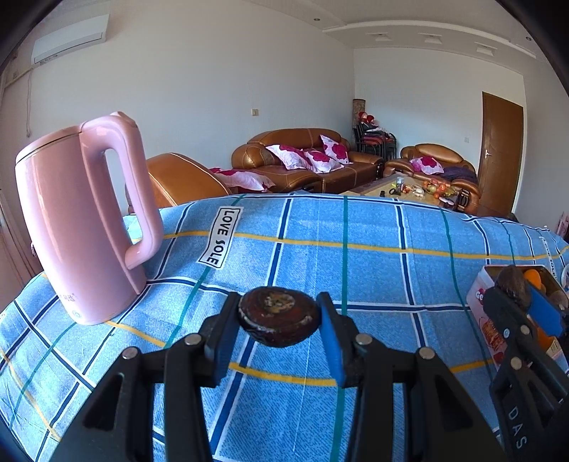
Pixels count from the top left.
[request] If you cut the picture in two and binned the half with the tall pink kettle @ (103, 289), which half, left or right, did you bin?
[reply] Left.
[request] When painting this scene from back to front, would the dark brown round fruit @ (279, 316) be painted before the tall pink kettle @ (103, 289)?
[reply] No.
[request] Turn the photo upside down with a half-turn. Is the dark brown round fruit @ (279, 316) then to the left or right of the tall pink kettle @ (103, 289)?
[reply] Left.
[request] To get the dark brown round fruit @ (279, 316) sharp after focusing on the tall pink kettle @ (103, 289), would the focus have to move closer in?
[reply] Yes.
